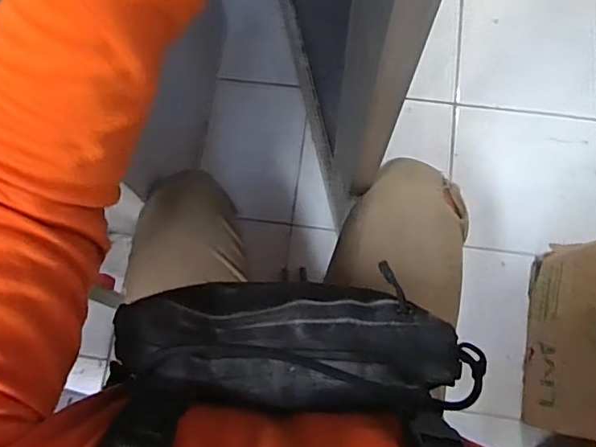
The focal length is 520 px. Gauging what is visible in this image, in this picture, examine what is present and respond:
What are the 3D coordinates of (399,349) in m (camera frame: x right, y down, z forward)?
(0.070, 0.087, 0.359)

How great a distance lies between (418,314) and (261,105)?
769 mm

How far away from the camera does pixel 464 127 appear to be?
106.3 centimetres

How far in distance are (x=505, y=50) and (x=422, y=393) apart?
98.2 cm

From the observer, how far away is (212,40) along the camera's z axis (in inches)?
41.95

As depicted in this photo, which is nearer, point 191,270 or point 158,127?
point 191,270

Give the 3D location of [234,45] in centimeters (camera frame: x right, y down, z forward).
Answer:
(-13.5, -37.7, 109.6)

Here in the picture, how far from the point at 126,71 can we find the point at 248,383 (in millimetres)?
204

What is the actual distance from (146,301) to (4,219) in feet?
0.35

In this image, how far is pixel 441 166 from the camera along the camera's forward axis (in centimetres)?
103.2

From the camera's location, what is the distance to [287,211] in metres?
1.02

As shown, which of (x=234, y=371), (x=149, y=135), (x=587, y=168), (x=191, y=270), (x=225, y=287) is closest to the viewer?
(x=234, y=371)

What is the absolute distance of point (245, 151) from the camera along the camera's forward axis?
3.426 ft

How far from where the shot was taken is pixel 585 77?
105.2 cm

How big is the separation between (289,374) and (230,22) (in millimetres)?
947

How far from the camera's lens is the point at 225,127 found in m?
1.05

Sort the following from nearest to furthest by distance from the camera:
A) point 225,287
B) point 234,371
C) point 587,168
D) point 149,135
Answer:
point 234,371 < point 225,287 < point 149,135 < point 587,168

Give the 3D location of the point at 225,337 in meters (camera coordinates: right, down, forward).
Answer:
(-0.049, 0.076, 0.348)

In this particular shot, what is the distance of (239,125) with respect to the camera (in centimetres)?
104.9

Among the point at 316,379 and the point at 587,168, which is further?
the point at 587,168

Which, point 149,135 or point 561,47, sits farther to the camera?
point 561,47

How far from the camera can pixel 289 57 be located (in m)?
1.08

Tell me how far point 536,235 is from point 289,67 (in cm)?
59.7
